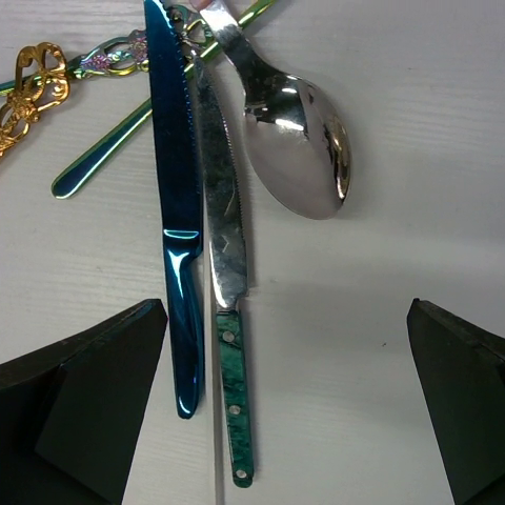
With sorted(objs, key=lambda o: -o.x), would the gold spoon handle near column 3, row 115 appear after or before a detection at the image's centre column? After
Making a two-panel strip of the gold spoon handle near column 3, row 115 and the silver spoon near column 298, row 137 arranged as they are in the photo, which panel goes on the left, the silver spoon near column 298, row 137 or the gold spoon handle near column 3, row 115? The gold spoon handle
